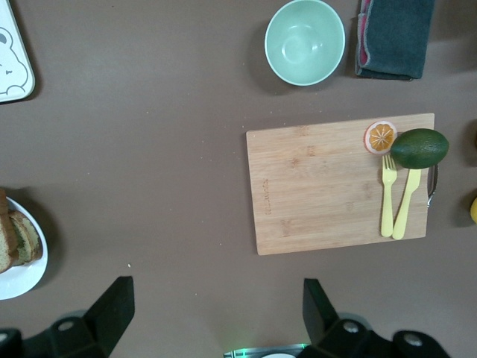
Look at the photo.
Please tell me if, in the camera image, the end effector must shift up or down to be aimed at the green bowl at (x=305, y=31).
up
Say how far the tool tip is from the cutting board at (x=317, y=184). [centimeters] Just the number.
39.1
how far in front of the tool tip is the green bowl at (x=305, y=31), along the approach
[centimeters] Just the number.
32.0
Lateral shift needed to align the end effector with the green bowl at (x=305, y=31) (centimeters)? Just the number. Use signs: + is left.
-11.7
